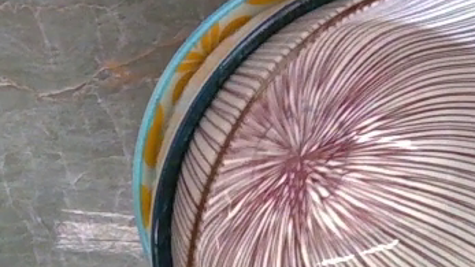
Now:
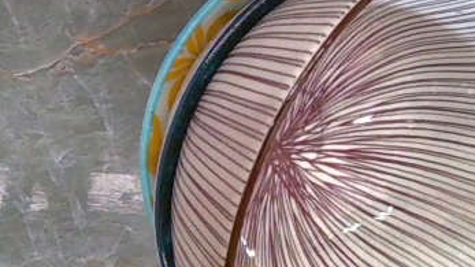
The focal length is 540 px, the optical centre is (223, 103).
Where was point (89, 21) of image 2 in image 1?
[118, 47]
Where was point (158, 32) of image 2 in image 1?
hidden
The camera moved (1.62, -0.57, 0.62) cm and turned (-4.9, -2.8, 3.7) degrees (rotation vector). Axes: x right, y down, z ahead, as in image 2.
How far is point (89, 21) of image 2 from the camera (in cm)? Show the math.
Match in image 1: (118, 47)
Lens distortion: small
Corrected for the turn = (118, 47) rotated by (4.9, 2.8, -3.7) degrees = (139, 7)
Disparity in x = 139 - 89 = 50 px
Pixels from centre = 139 - 223 = -84 px
Depth = (focal length · move right - pixels from centre · move ahead) / disparity = (540 · 1.62 - (-84) · 0.62) / 50 = (874.8 - (-52.08)) / 50 = 926.88 / 50 = 18.5 cm
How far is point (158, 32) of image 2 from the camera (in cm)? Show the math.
Match in image 1: hidden, so can't triangulate
Estimated depth ≈ 18.6 cm
